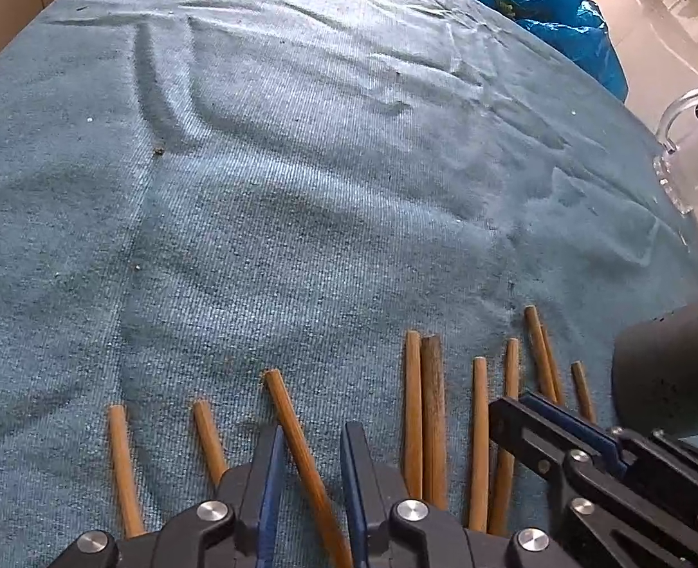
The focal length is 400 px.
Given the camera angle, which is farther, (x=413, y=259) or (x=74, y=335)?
(x=413, y=259)

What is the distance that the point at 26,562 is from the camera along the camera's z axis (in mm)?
72

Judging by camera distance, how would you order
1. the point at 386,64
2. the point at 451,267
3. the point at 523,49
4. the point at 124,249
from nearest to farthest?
1. the point at 124,249
2. the point at 451,267
3. the point at 386,64
4. the point at 523,49

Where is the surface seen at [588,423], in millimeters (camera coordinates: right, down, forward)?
(95, 50, 127)

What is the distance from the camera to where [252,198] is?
151mm

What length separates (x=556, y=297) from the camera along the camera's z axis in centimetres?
19.4

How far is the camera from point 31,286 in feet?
0.35

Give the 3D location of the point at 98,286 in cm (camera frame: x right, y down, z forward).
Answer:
(-8.6, -0.1, 11.8)

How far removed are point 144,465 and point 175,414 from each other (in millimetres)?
20

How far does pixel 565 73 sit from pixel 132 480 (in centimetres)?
48.9

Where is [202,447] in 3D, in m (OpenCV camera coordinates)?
(-0.045, 0.051, 0.110)

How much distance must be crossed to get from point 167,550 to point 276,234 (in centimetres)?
11.6

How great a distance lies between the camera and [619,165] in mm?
301

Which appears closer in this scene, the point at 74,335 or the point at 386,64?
the point at 74,335

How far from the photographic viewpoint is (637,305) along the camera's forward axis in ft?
0.76

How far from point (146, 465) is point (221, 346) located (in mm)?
47

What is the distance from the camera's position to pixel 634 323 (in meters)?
0.22

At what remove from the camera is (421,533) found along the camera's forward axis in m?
0.07

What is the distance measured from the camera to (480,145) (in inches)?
8.54

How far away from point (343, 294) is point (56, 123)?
0.15 metres

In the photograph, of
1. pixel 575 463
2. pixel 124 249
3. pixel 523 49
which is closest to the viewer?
pixel 575 463

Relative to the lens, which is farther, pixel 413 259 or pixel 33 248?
pixel 413 259

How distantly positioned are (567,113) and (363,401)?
0.32 metres
